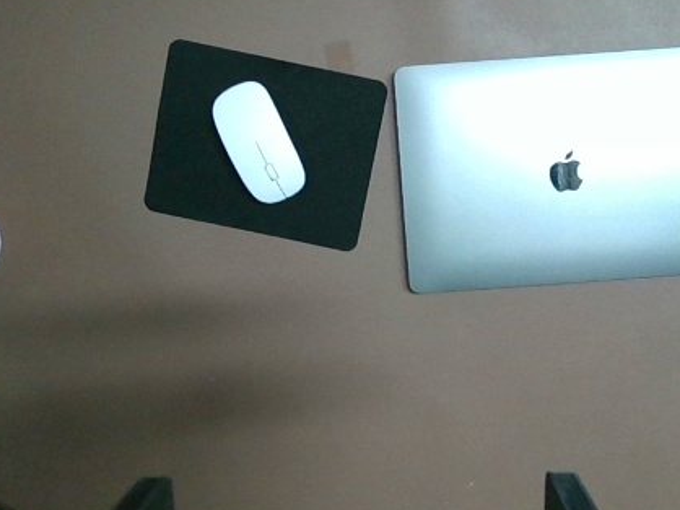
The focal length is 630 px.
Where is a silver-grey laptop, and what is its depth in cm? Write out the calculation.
Position in the image: (565, 168)
Opposite edges: (557, 57), (573, 280)
Size in pixels = √((573 − 557)² + (280 − 57)²) = 224 px
Physical size ≈ 20.6 cm
Depth = focal length × physical size / size in pixels = 630 × 20.6 / 224 = 57.9 cm
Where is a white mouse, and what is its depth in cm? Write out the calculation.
Position in the image: (251, 127)
Opposite edges: (231, 87), (283, 199)
Size in pixels = √((283 − 231)² + (199 − 87)²) = 123 px
Physical size ≈ 11.1 cm
Depth = focal length × physical size / size in pixels = 630 × 11.1 / 123 = 56.9 cm
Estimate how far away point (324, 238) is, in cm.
59.9
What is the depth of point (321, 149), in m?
0.59
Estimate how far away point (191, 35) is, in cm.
57.8
